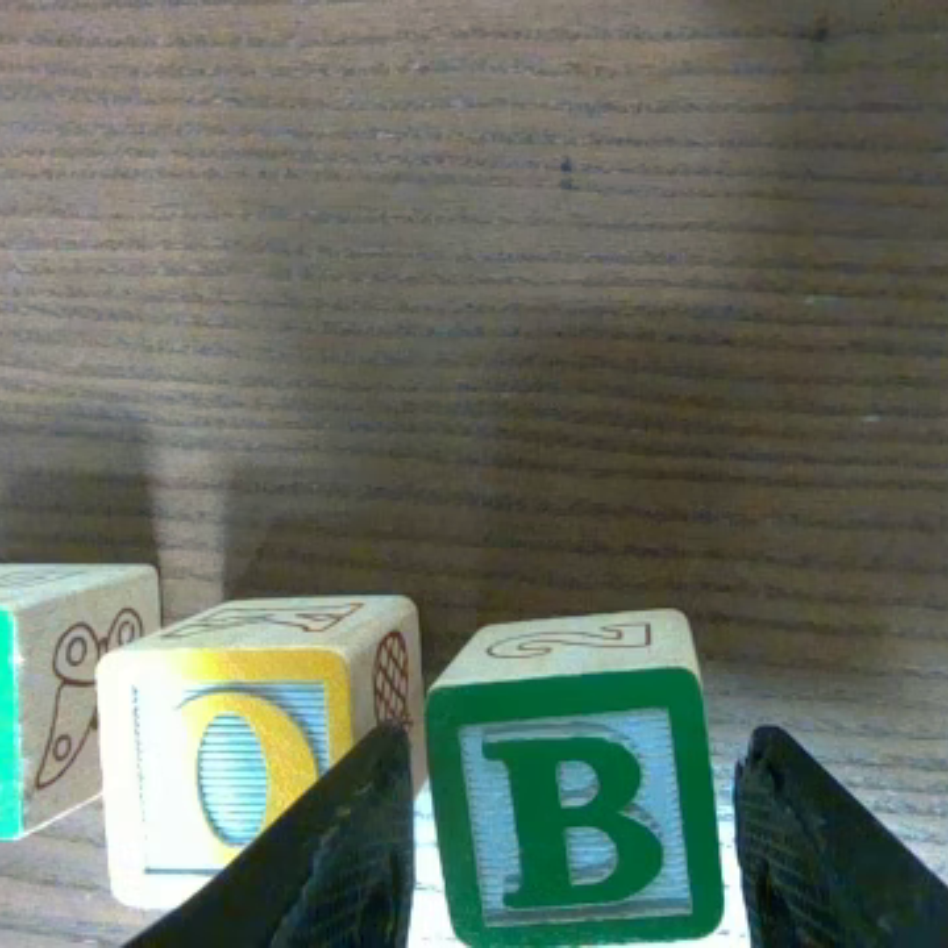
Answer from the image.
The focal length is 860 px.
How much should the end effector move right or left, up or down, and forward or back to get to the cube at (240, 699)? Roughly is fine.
left 0.04 metres / up 0.01 metres / forward 0.00 metres

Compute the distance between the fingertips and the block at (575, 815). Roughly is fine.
about 0.01 metres

